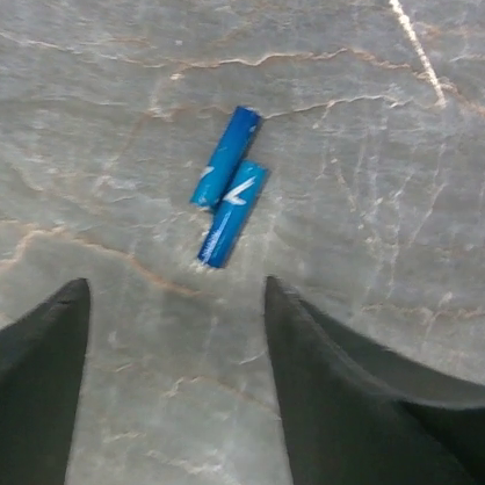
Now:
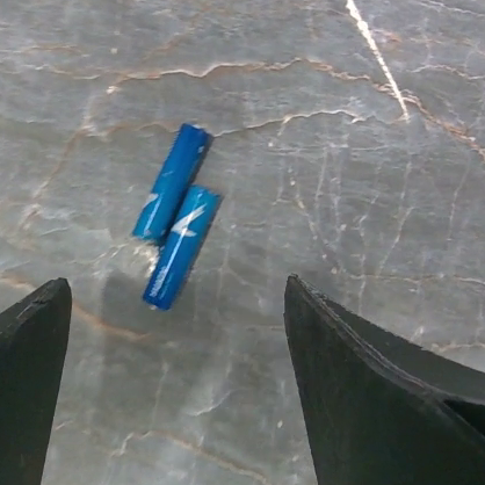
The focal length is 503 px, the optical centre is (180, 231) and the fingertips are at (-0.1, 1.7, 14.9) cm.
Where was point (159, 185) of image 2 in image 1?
[214, 159]
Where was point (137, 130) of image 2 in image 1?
[197, 112]
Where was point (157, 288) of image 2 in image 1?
[209, 250]
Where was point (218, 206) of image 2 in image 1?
[266, 179]
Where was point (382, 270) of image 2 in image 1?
[414, 241]
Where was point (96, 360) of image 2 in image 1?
[154, 312]
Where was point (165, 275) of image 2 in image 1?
[217, 239]
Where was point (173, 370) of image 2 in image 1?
[221, 324]
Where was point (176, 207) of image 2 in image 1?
[229, 179]
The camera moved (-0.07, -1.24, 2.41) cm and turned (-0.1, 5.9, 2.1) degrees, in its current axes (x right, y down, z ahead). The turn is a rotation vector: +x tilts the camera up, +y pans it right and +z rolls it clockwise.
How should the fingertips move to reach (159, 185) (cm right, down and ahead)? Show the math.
Same point in image 1: (214, 159)
Lens distortion: small
Corrected for the turn = (214, 159) rotated by (0.1, -5.9, -2.1) degrees = (159, 158)
Disparity in y = 158 - 185 = -27 px
Pixels from centre = 158 - 231 = -73 px
Depth = (focal length * move down - pixels from centre * move ahead) / disparity = (503 * (-1.24) - (-73) * 2.41) / (-27) = (-623.72 - (-175.93)) / (-27) = -447.79 / (-27) = 16.6 cm
Right of the camera = (x - centre x) * depth / focal length = (159 - 180) * 16.6 / 503 = -0.7 cm
Down from the camera = (y - centre y) * depth / focal length = (185 - 231) * 16.6 / 503 = -1.5 cm
From the fingertips = (right, down, depth) - fingertips = (-0.7, -1.5, 16.6) - (-0.1, 1.7, 14.9) = (-0.6, -3.2, 1.7) cm
Between the fingers? no
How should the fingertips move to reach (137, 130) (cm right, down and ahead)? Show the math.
Same point in image 1: (197, 112)
Lens distortion: small
Corrected for the turn = (197, 112) rotated by (0.1, -5.9, -2.1) degrees = (141, 111)
Disparity in y = 111 - 130 = -19 px
Pixels from centre = 111 - 231 = -120 px
Depth = (focal length * move down - pixels from centre * move ahead) / disparity = (503 * (-1.24) - (-120) * 2.41) / (-19) = (-623.72 - (-289.2)) / (-19) = -334.52 / (-19) = 17.6 cm
Right of the camera = (x - centre x) * depth / focal length = (137 - 180) * 17.6 / 503 = -1.5 cm
Down from the camera = (y - centre y) * depth / focal length = (130 - 231) * 17.6 / 503 = -3.5 cm
From the fingertips = (right, down, depth) - fingertips = (-1.5, -3.5, 17.6) - (-0.1, 1.7, 14.9) = (-1.4, -5.2, 2.7) cm
Between the fingers? no
